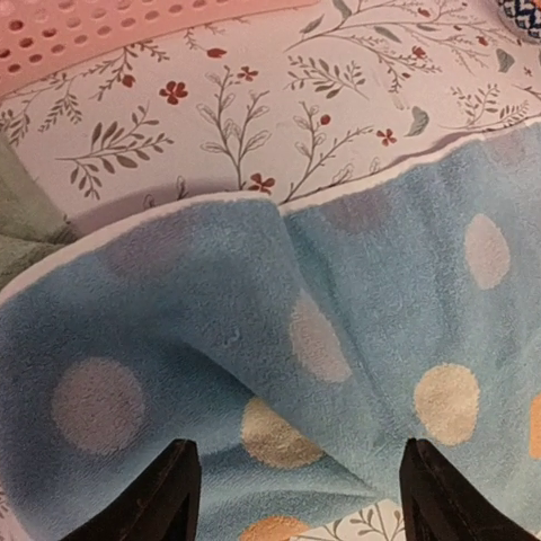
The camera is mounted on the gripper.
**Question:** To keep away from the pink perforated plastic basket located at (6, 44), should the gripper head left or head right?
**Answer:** right

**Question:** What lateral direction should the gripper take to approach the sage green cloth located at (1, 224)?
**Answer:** left

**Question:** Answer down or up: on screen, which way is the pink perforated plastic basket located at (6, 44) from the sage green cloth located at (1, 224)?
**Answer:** up

